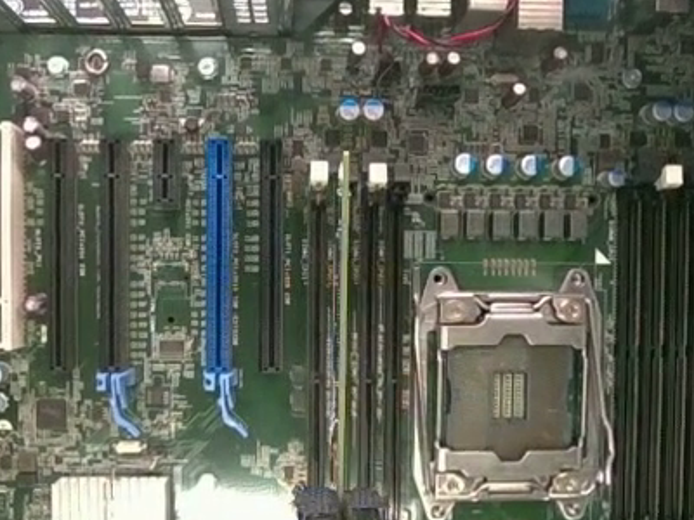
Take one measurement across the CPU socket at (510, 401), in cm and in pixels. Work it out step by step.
True span ≈ 8.3 cm
Endpoints: (510, 293), (510, 500)
Span in the image = 500 - 293 = 207 px
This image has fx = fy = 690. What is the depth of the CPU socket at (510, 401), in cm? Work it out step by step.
Depth = focal length · true span / span in the image = 690 · 8.3 / 207 = 27.7 cm
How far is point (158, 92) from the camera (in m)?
0.269
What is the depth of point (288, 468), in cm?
27.4
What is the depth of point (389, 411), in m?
0.273
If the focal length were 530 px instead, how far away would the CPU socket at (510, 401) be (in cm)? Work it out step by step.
Depth = focal length · true span / span in the image = 530 · 8.3 / 207 = 21.3 cm
